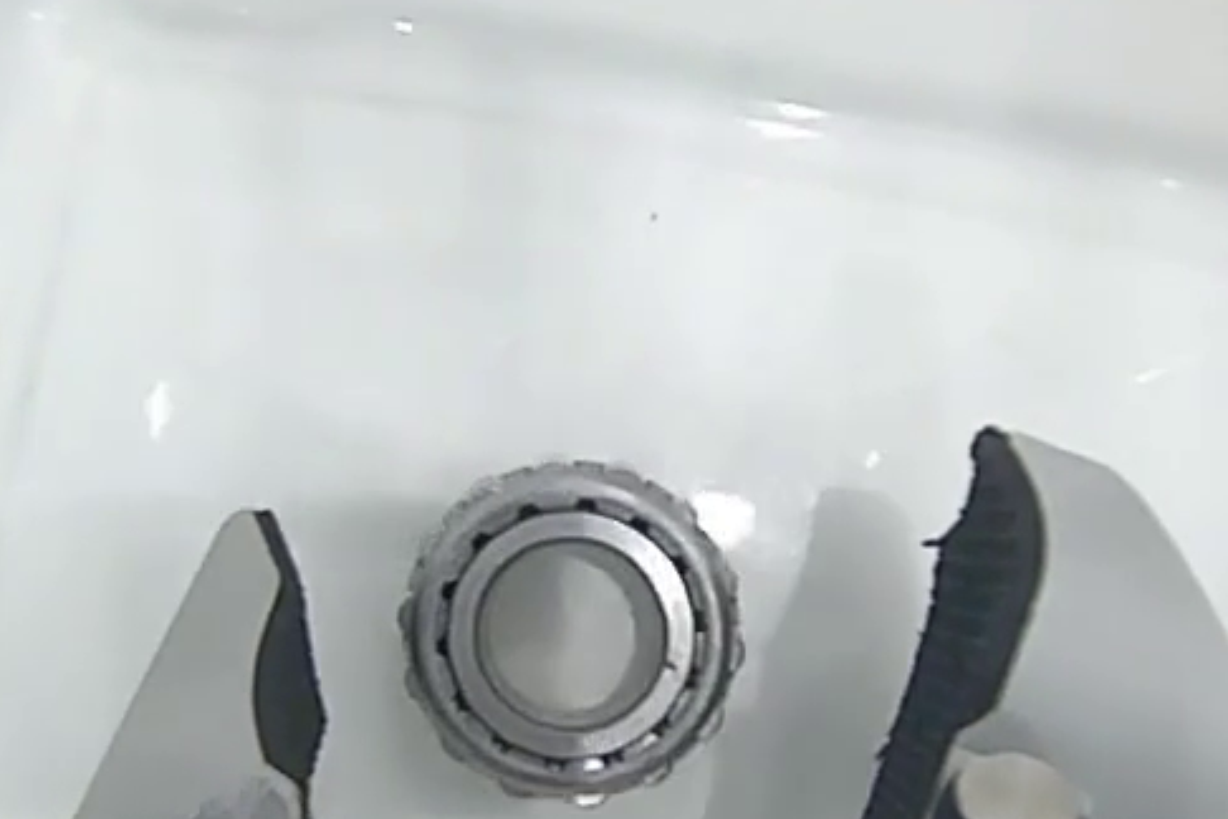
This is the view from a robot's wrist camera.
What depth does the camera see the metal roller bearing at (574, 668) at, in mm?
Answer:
The metal roller bearing at (574, 668) sits about 128 millimeters away.
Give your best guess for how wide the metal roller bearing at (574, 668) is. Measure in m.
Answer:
About 0.035 meters across.
